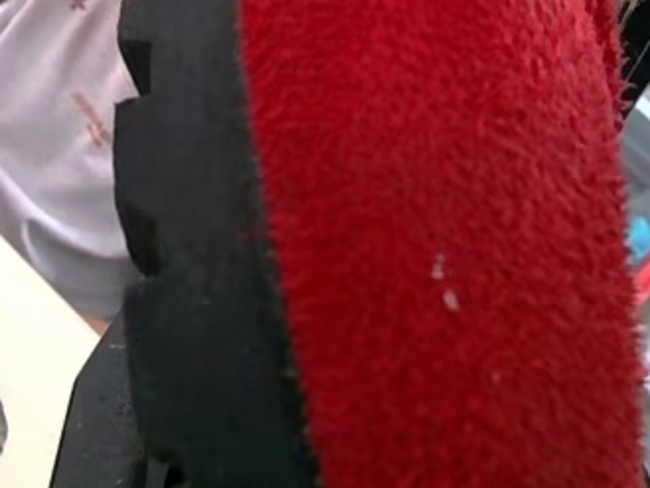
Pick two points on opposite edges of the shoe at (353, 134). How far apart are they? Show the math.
True size ≈ 4.4 cm
Edges: (122, 106), (618, 168)
Size in the image = √((618 − 122)² + (168 − 106)²) = 500 px
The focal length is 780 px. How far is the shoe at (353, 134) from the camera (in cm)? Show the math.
Distance from the camera = focal length × true size / size in the image = 780 × 4.4 / 500 = 6.9 cm
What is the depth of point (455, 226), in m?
0.061
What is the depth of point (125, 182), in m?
0.072
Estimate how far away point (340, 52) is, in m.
0.065
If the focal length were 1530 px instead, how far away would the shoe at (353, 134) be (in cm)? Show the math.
Distance from the camera = focal length × true size / size in the image = 1530 × 4.4 / 500 = 13.5 cm
